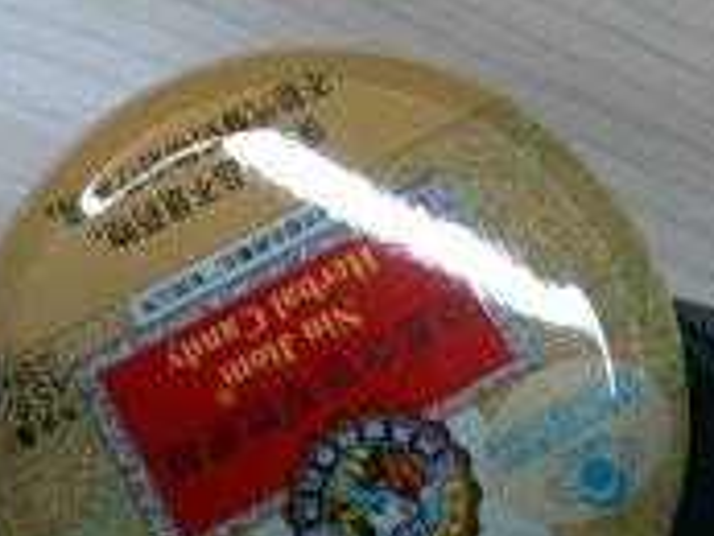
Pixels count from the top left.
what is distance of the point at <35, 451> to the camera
Looks like 7.3cm.
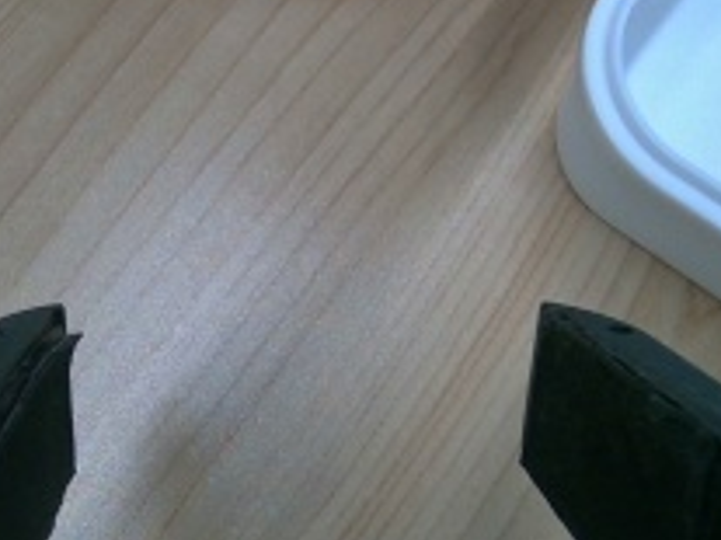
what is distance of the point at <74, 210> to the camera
Looks like 14.5cm.
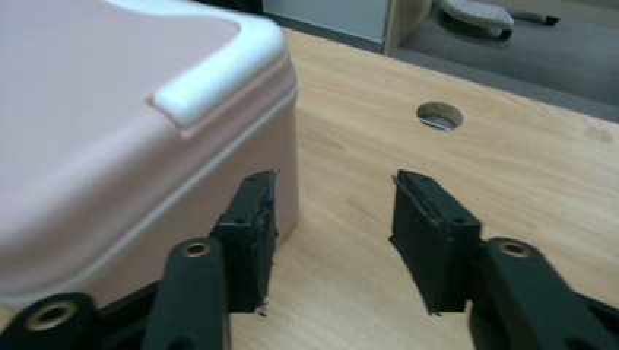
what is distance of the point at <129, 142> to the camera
Looks like 11.9cm.
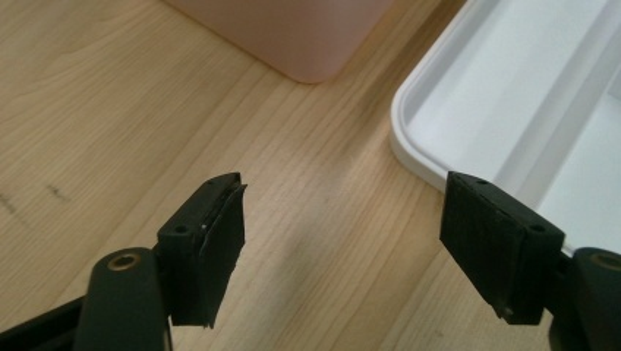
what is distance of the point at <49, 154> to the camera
Looks like 17.6cm.
